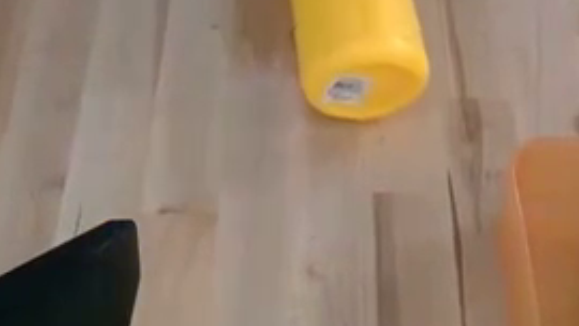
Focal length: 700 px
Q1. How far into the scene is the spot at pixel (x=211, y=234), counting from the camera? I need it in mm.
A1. 389mm.

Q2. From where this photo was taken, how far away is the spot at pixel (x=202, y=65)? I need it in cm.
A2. 44.1cm.

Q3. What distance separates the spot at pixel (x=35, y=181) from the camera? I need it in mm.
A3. 409mm.

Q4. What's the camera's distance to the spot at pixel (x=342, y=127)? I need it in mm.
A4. 416mm.

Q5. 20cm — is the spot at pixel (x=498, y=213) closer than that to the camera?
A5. No.

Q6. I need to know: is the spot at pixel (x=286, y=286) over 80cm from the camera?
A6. No.

